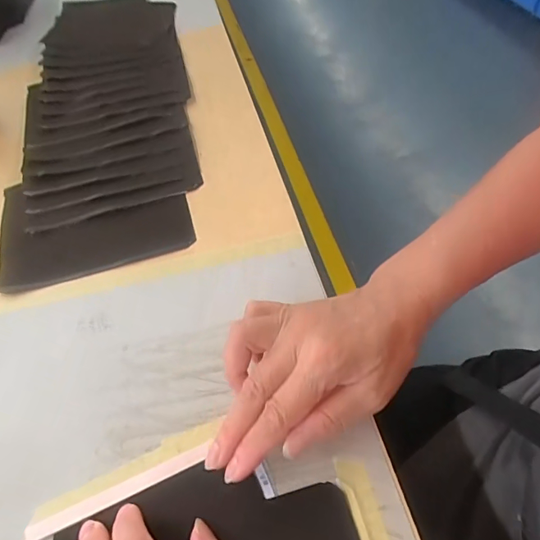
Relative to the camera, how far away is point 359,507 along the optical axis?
27.6 cm

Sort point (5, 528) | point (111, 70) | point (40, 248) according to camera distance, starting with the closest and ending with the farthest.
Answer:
point (5, 528)
point (40, 248)
point (111, 70)

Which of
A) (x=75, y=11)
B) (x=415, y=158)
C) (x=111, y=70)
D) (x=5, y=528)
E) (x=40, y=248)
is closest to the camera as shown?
(x=5, y=528)

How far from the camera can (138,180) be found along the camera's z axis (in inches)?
17.42

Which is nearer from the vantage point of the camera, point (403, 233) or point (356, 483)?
point (356, 483)

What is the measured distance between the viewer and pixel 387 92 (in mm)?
1648

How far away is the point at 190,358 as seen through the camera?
33.8 centimetres

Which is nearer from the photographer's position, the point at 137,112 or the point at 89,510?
the point at 89,510

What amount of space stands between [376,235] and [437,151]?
35.9 centimetres

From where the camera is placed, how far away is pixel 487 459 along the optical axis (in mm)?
390

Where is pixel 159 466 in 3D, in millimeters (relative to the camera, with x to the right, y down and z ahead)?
(-71, 127, 297)

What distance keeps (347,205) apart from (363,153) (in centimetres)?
18.6

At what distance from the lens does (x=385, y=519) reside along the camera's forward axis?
0.272 metres

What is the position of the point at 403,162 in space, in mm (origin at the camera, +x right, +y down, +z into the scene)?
(466, -377, 1583)

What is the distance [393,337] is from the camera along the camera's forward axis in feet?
0.915

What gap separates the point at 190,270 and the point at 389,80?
1572 millimetres

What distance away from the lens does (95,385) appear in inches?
13.05

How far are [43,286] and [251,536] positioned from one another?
0.836 ft

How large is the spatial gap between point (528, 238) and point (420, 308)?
0.370 ft

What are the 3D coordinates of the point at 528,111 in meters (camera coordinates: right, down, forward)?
(0.898, -0.553, 1.575)

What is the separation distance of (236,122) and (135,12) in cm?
27.1

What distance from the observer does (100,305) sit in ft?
1.215

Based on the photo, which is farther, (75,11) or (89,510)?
(75,11)
